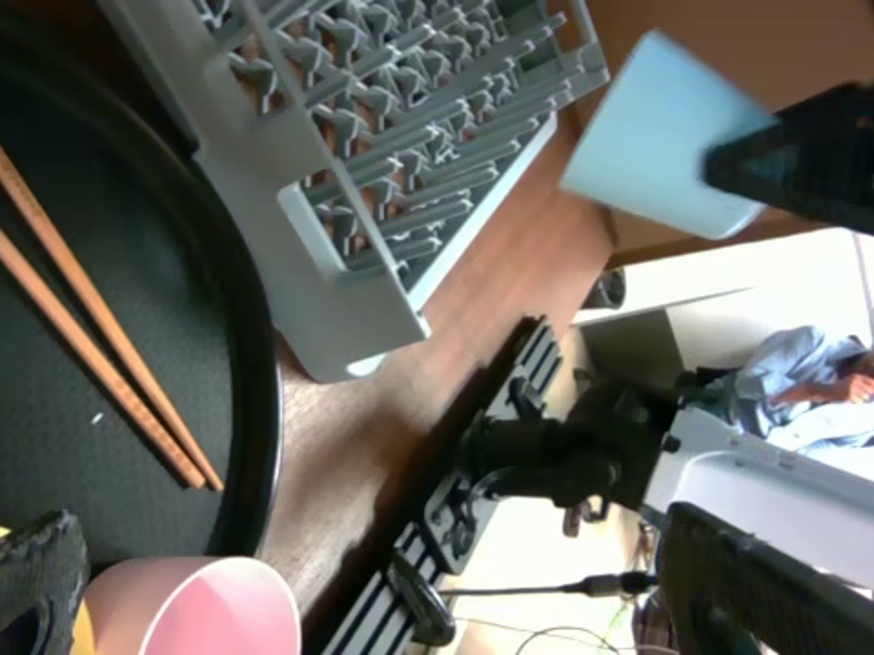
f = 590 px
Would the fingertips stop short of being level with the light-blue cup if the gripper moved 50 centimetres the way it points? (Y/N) N
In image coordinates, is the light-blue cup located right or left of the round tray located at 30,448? right
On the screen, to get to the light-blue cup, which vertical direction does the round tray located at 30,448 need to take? up
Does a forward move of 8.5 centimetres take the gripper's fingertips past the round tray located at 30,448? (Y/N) N
